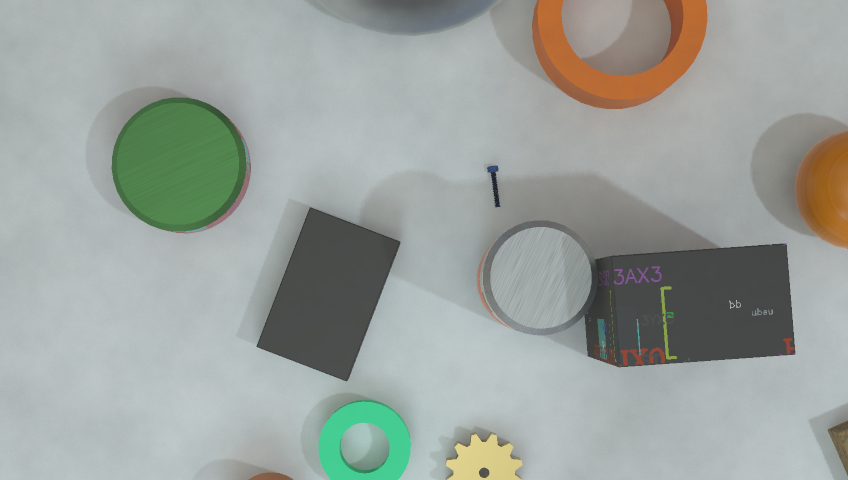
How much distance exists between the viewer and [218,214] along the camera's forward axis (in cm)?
97.2

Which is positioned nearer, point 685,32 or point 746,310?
point 746,310

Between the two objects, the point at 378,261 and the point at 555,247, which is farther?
the point at 378,261

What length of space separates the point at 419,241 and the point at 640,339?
209 millimetres

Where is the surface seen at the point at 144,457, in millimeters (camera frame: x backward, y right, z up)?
(-999, -181, -141)

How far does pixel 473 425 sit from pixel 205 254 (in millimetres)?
206

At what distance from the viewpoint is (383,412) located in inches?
38.63

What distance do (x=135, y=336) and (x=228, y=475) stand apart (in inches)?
4.26

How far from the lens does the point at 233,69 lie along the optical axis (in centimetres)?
100.9

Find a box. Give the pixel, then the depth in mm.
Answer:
(328, 294), 979 mm

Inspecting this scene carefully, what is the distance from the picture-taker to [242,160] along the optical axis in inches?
38.31

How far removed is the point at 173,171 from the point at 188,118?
1.36 inches

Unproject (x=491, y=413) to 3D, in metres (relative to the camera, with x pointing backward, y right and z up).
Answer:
(-1.000, 0.044, -0.112)

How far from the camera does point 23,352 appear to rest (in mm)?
1001

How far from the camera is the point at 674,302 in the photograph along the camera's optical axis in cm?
84.3

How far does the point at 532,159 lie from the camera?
1007 mm

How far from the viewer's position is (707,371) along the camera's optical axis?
100.2 centimetres
